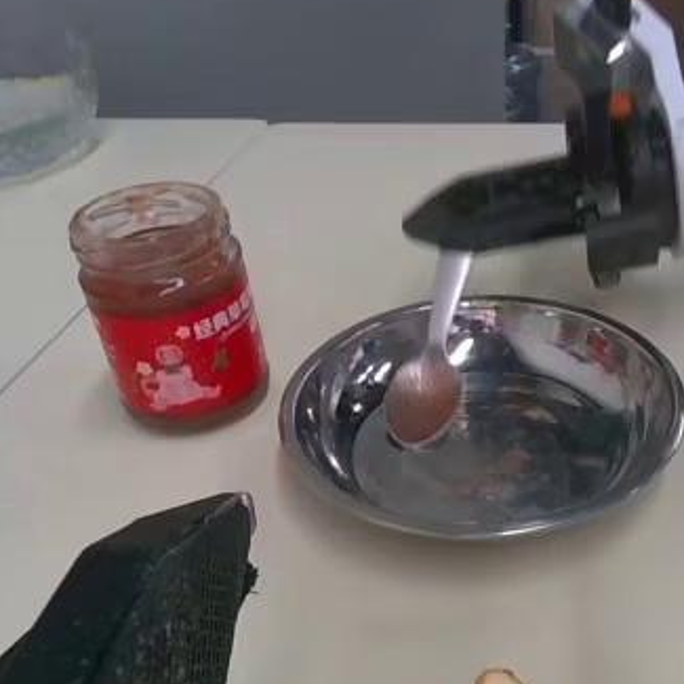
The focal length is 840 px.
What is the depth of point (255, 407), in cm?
32.5
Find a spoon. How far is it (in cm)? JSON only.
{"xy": [424, 392], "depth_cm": 30.9}
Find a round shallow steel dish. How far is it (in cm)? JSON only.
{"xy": [569, 419], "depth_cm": 30.5}
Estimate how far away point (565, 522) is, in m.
0.240
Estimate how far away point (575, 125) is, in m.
0.309
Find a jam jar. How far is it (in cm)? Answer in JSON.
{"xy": [158, 251], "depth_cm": 27.4}
